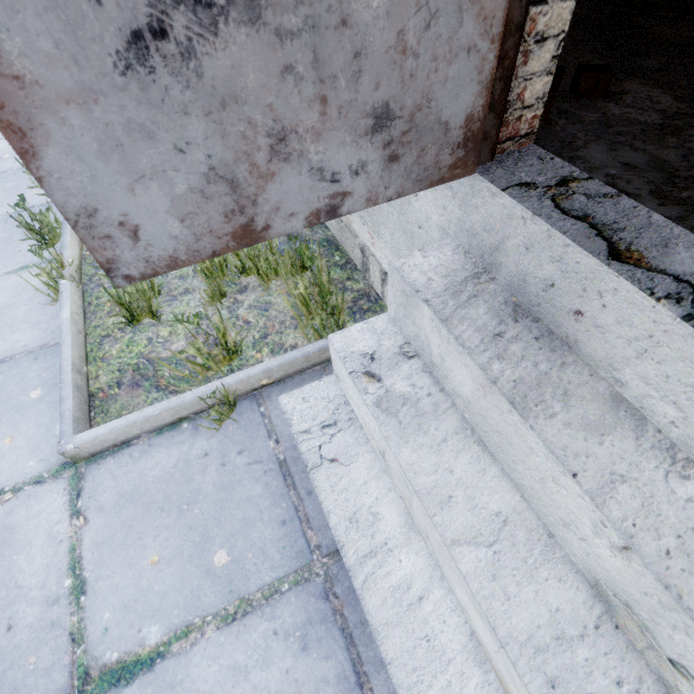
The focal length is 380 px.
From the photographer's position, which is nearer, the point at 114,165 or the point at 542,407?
the point at 114,165

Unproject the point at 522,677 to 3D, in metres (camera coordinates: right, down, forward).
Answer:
(0.44, 0.83, 0.94)

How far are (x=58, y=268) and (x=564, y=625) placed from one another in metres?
3.33

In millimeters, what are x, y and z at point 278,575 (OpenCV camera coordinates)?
(-298, 994, 1648)

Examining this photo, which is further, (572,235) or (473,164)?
(473,164)

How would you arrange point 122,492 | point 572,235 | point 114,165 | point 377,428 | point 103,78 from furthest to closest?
point 122,492
point 377,428
point 572,235
point 114,165
point 103,78

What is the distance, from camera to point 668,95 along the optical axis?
157 cm

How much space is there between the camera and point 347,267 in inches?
113

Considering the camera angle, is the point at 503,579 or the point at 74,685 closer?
the point at 503,579

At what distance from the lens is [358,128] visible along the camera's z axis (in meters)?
1.01

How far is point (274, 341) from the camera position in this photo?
2468mm

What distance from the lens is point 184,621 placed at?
1574 mm

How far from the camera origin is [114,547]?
177 cm

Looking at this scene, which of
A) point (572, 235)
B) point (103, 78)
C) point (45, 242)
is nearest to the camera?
point (103, 78)

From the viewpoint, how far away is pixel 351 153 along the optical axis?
1.05 meters

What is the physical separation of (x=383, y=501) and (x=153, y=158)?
1361mm

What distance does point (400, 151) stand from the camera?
1109mm

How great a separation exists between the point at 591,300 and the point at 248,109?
102 cm

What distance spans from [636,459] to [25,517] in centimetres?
255

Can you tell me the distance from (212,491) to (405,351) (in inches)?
46.7

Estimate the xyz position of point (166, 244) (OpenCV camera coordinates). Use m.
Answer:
(-0.48, -0.27, 1.02)

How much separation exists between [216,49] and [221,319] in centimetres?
148

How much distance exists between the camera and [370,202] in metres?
1.19
